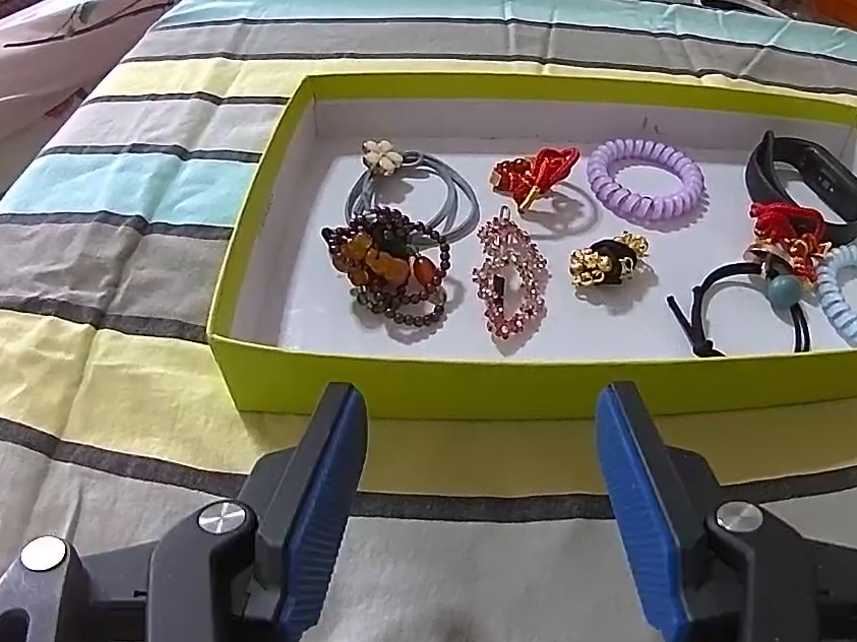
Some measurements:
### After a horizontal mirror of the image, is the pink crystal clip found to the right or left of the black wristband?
right

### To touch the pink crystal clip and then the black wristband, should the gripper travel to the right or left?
right

